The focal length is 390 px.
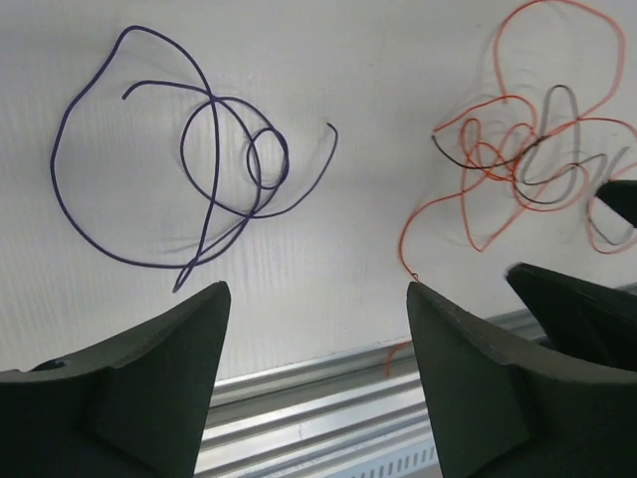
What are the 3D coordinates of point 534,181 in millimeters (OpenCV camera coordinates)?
(217, -61, 361)

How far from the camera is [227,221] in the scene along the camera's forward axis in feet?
0.852

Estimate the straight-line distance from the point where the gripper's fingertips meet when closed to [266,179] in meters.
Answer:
0.130

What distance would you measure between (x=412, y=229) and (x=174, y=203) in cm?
18.7

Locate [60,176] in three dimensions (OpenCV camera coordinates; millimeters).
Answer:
(-135, -38, 216)

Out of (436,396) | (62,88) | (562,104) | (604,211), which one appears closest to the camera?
(436,396)

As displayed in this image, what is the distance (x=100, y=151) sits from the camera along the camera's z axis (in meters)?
0.220

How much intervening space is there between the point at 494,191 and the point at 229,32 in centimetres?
25.5

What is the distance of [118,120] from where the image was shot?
0.219 m

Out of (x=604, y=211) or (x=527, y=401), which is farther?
(x=604, y=211)

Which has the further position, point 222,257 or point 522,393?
point 222,257

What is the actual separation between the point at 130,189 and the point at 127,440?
0.186 metres

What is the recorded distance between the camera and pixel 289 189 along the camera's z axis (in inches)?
10.63

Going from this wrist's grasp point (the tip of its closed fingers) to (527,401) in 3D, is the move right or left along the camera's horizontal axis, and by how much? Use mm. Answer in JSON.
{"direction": "right", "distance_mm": 38}

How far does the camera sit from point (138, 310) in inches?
10.01

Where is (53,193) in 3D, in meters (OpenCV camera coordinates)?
(-0.140, -0.029, 0.217)

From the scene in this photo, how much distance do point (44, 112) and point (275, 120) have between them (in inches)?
4.95

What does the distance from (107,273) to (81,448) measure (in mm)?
197

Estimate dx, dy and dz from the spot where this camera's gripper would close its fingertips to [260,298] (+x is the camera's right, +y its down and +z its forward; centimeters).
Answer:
(-3.3, 2.1, 13.6)

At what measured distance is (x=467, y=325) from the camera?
98 millimetres

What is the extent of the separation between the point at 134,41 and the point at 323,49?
0.369ft

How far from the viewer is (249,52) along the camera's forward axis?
234mm

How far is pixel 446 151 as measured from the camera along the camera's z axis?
31.2 centimetres

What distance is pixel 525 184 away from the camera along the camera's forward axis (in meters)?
0.357

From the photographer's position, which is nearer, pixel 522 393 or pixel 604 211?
pixel 522 393

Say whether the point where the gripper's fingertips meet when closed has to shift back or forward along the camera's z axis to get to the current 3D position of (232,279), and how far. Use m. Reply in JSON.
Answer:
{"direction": "forward", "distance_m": 0.124}

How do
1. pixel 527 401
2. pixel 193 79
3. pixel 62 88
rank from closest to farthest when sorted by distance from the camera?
pixel 527 401, pixel 62 88, pixel 193 79
